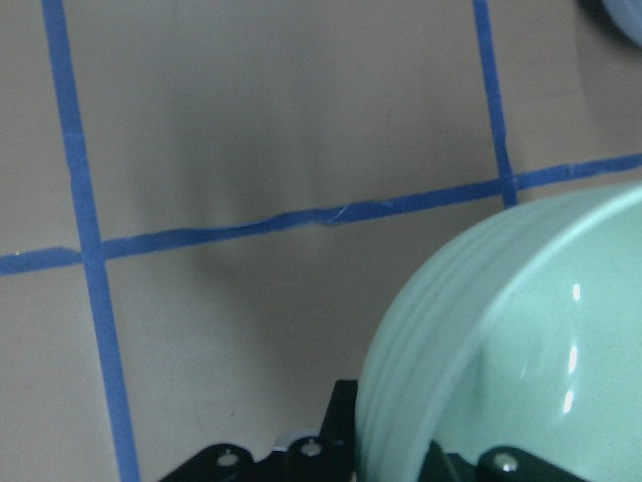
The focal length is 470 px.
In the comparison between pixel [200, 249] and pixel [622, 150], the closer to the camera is pixel [200, 249].
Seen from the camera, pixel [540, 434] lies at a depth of 16.9 cm.
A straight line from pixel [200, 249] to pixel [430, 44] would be 17.9 cm long.
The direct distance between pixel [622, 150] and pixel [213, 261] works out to 27.1 cm.
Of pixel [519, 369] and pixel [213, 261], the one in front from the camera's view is pixel [519, 369].
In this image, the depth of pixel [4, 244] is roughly 22.9 cm.
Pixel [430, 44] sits 27.6 cm from the camera.
